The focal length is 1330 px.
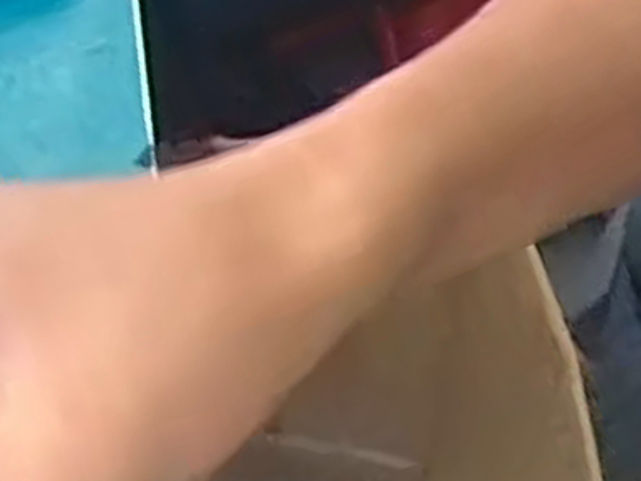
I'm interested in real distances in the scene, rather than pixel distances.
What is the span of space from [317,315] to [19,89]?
24.5cm

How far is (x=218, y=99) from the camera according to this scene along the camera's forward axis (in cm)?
101.1

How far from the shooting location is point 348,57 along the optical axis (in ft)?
3.410

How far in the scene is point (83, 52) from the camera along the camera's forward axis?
1.552 feet

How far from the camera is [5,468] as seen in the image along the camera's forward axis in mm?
194

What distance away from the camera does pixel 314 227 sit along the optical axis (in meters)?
0.245

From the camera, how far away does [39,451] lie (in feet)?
0.642

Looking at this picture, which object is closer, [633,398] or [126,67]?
[126,67]

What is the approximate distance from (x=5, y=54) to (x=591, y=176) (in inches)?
9.30

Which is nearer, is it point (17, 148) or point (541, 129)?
point (541, 129)

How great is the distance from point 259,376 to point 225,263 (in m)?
0.020

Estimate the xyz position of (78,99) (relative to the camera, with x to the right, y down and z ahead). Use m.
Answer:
(-0.083, -0.048, 0.450)

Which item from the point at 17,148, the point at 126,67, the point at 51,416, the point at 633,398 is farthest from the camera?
the point at 633,398

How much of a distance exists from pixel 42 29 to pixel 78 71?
0.029 meters

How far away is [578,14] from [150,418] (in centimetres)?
17.6

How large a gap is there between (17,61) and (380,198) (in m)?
0.251

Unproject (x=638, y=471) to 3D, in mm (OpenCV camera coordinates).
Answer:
(241, 176, 1038)

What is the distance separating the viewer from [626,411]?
1016 mm

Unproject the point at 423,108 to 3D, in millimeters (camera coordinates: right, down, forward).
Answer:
(21, -27, 276)

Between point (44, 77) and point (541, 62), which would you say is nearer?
point (541, 62)

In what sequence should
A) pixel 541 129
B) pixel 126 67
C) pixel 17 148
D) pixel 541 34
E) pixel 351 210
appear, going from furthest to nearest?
pixel 126 67
pixel 17 148
pixel 541 34
pixel 541 129
pixel 351 210

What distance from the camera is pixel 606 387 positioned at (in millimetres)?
1017

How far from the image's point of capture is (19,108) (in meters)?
0.442
